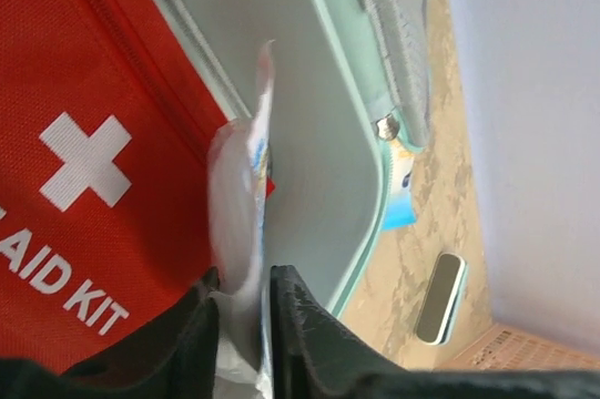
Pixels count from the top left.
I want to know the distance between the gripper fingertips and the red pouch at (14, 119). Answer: The fingertips are 0.088 metres from the red pouch at (14, 119).
